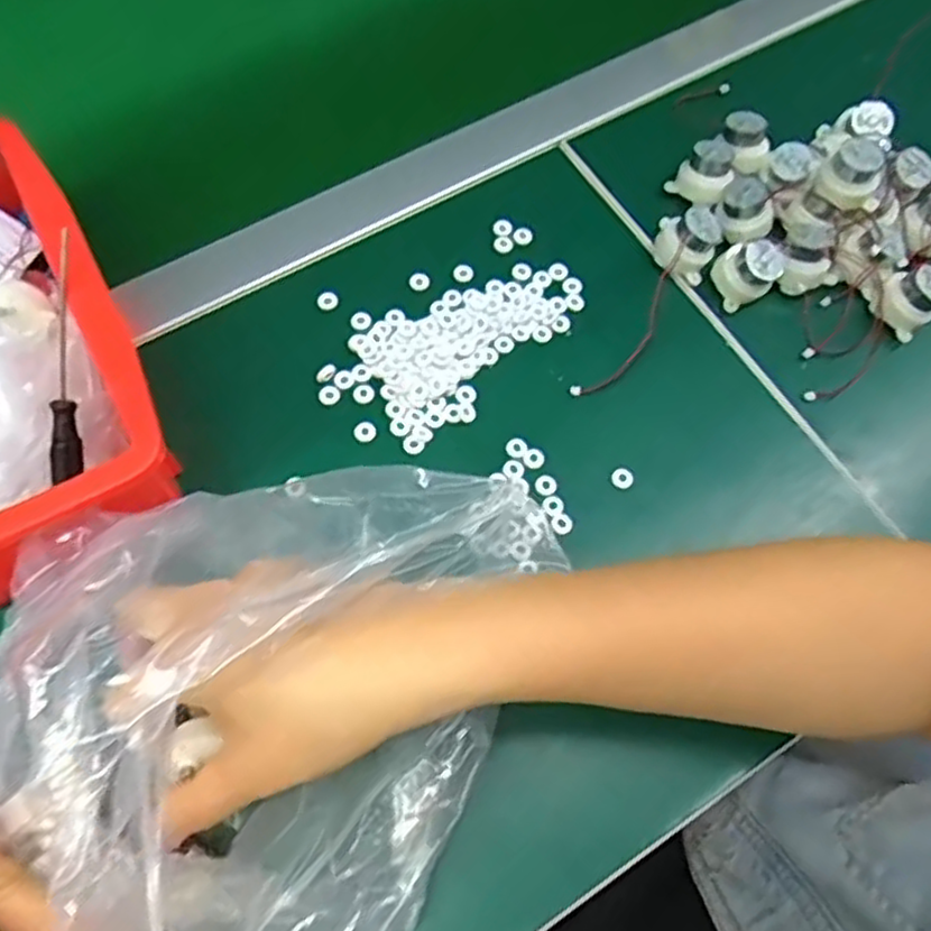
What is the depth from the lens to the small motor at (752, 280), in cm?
44.9
